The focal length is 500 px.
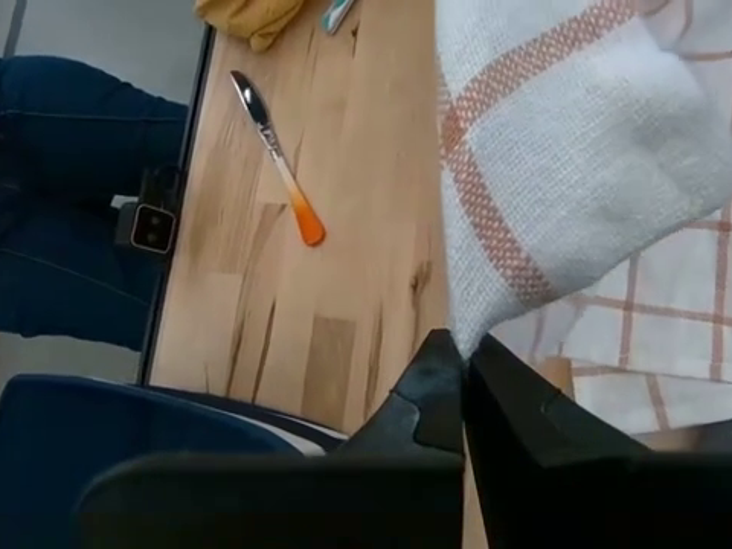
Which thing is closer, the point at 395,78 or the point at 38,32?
the point at 395,78

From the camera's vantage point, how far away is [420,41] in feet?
1.46

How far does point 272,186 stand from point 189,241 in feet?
0.36

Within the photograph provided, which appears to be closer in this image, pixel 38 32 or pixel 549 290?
pixel 549 290

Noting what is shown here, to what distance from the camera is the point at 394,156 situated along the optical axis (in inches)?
17.18

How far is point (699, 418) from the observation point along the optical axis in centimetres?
30.2

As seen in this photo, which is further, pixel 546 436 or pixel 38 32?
pixel 38 32

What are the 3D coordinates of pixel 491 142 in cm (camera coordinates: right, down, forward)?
(2.8, -2.9, 10.5)

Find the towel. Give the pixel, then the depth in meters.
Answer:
(610, 168), 0.098 meters

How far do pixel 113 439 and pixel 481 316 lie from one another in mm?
452

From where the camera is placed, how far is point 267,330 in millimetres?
465

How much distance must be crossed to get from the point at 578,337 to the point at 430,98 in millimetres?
240

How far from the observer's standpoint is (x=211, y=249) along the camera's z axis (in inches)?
20.12

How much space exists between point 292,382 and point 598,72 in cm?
38.9

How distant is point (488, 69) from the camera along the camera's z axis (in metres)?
0.11

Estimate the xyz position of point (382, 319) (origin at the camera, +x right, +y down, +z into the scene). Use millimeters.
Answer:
(15, 38, 415)

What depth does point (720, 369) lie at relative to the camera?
0.987ft

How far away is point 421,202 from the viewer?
41.7 cm
